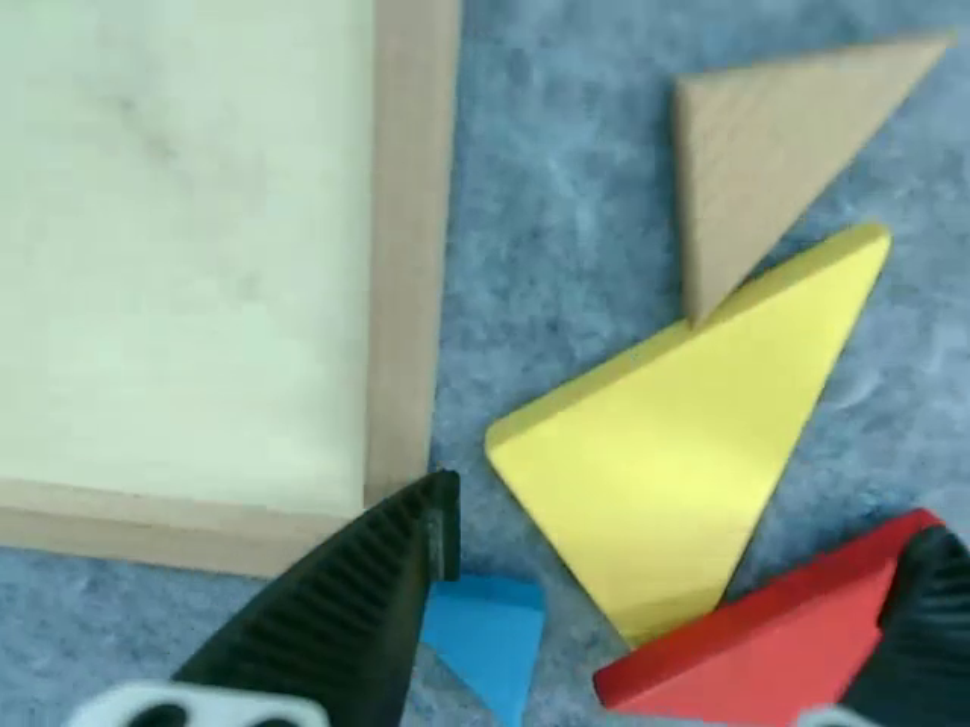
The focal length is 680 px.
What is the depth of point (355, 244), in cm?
10.2
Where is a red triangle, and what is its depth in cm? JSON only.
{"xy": [779, 652], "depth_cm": 11.8}
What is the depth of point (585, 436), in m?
0.11
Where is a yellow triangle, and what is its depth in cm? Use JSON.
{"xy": [644, 465], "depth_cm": 11.1}
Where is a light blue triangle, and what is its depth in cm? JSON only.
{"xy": [482, 621], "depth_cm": 12.6}
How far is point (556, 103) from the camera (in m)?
0.10
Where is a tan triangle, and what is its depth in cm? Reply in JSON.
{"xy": [766, 132], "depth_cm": 8.8}
